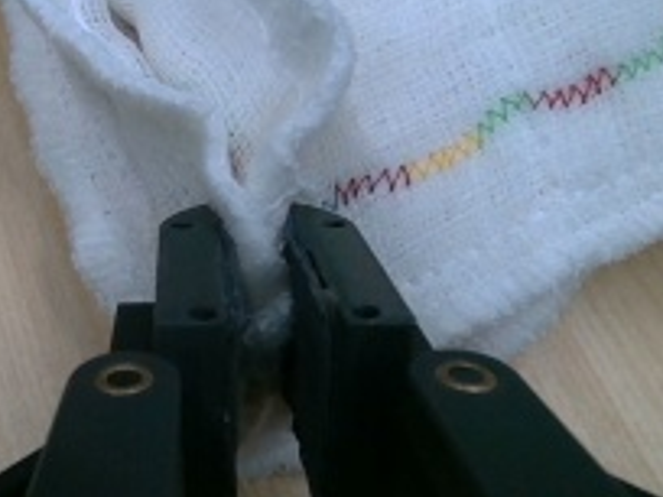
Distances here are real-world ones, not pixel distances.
### Next, the distance between point (x=554, y=151) and point (x=437, y=469).
0.066 metres

### What's the distance from my viewpoint to point (x=437, y=469)?
0.065 metres

### Distance of point (x=554, y=180) from the lens?
0.115 metres

### Estimate the distance between the camera and point (x=79, y=95).
0.102 metres

### Could you estimate how far point (x=138, y=229) is from the camera?
0.096 metres

